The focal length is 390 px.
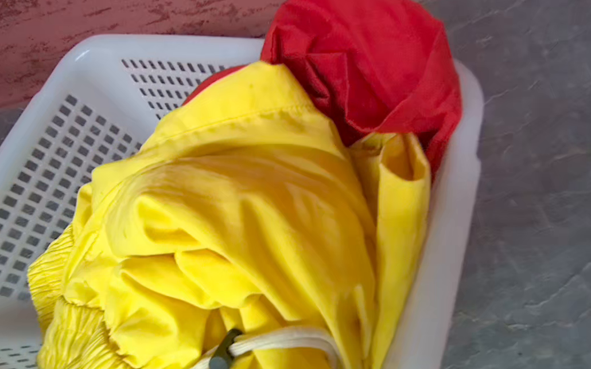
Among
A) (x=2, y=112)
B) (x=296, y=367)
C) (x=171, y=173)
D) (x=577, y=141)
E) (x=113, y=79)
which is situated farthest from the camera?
(x=2, y=112)

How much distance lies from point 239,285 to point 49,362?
161 mm

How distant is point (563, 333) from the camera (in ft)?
0.738

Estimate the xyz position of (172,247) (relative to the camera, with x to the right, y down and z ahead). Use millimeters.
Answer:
(-54, 27, 174)

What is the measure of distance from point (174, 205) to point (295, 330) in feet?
0.238

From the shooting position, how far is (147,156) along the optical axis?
244 mm

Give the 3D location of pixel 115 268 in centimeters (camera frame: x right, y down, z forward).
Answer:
(-8.7, 3.9, 19.3)

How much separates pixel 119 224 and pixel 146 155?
0.067 meters

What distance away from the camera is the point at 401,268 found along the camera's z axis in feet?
0.592

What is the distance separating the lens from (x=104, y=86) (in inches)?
14.62

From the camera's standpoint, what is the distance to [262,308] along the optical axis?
0.167 m

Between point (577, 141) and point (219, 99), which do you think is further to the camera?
point (577, 141)

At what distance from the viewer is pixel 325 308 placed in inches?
6.45

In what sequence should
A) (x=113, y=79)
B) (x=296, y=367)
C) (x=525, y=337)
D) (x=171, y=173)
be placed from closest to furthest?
(x=296, y=367), (x=171, y=173), (x=525, y=337), (x=113, y=79)

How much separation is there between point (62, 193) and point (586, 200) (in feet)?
1.389

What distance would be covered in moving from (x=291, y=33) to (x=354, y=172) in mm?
97

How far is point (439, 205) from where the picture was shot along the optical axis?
0.607 ft

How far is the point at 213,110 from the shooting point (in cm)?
23.8

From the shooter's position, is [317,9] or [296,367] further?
[317,9]

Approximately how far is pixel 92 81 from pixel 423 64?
293 millimetres

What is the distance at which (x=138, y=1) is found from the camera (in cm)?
44.3

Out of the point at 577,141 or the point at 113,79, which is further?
the point at 113,79

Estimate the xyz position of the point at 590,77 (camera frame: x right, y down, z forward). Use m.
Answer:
(0.231, -0.078, 0.292)
